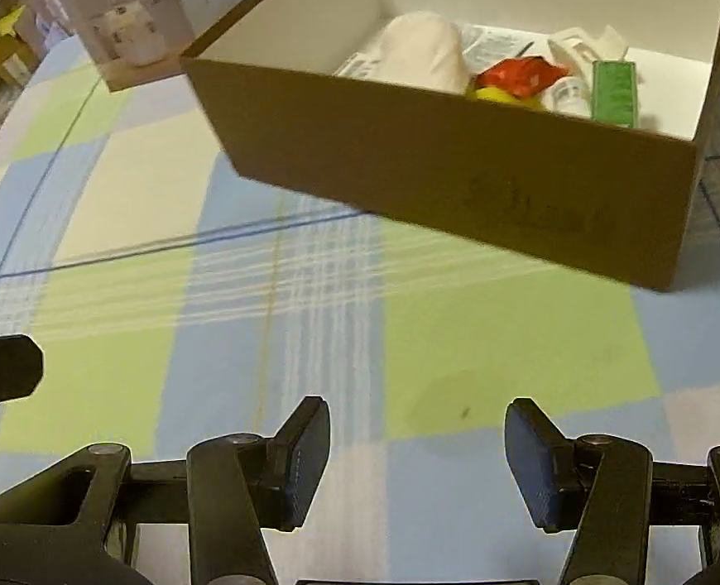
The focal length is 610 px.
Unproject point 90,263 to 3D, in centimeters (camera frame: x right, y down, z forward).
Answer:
(-22.2, -2.2, 47.7)

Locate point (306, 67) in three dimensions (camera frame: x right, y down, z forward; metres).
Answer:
(-0.049, -0.195, 0.514)

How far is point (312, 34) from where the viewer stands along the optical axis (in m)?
0.507

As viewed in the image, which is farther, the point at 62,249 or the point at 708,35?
the point at 62,249

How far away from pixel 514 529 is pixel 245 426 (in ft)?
0.532

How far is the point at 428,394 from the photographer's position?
1.095ft

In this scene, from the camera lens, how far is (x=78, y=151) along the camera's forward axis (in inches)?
23.11

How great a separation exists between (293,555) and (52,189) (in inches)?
17.54

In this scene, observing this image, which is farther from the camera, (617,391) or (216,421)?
(216,421)

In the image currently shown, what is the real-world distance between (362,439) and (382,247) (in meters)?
0.136

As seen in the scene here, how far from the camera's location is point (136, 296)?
441mm

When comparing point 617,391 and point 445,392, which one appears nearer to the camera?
point 617,391

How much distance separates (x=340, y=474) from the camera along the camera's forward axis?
12.54 inches

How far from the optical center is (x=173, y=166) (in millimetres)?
521

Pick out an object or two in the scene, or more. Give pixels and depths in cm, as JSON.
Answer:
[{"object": "tabletop", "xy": [220, 321], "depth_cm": 40.4}]

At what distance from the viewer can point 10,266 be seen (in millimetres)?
507

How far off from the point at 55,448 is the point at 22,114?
1.634 feet

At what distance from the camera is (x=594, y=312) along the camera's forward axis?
1.100 feet
